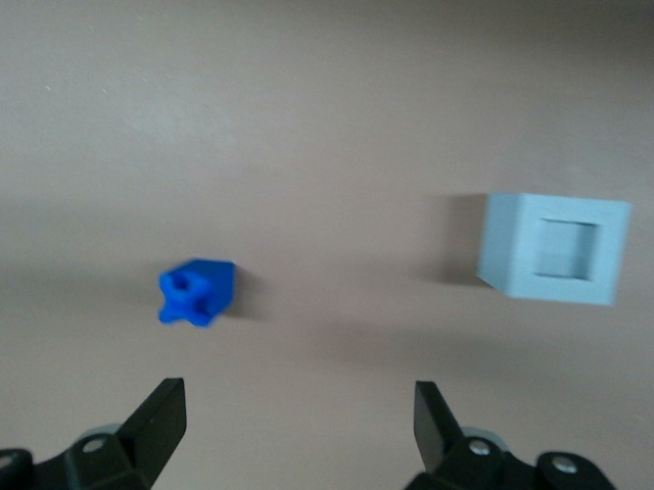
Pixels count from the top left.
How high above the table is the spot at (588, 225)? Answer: 69 mm
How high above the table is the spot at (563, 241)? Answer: 67 mm
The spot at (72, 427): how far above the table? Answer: 0 mm
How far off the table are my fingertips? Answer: 268 mm
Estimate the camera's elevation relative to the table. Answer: 414 mm
